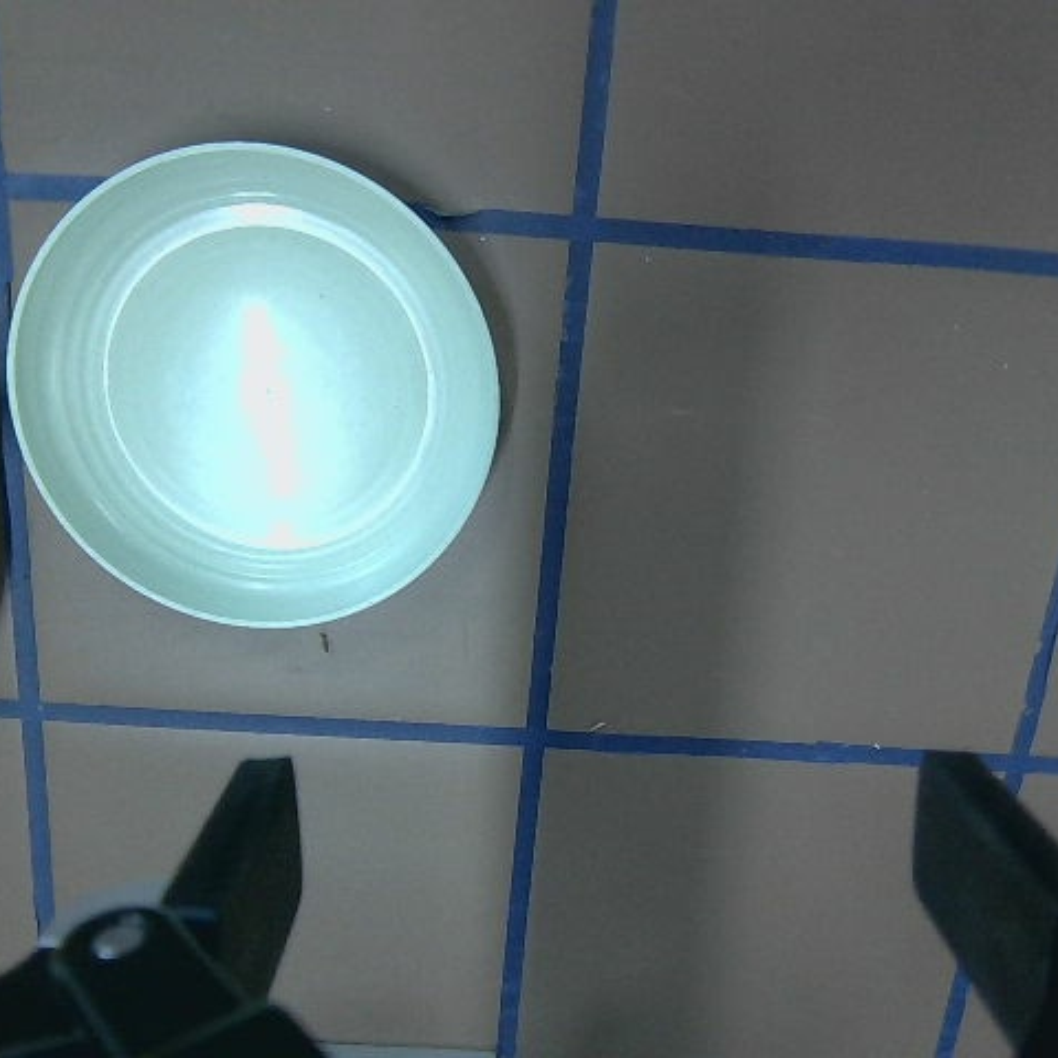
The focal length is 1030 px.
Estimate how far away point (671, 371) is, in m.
0.443
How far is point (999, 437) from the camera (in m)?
0.456
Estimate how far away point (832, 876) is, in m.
0.526
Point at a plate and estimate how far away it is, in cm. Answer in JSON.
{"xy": [256, 375], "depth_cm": 43.2}
